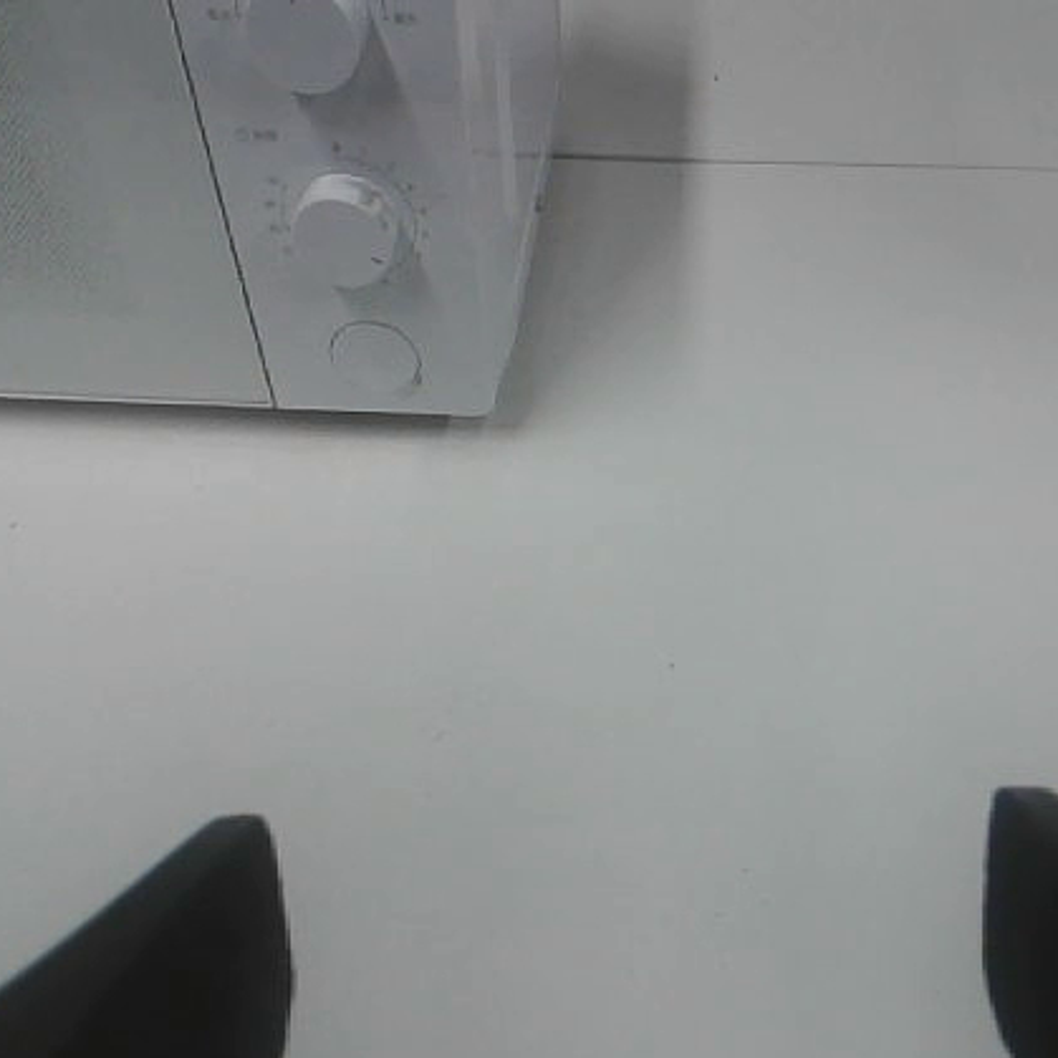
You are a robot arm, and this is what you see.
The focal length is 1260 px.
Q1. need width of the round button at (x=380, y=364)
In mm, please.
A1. around 35 mm

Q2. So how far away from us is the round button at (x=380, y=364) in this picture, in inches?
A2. around 19.9 in

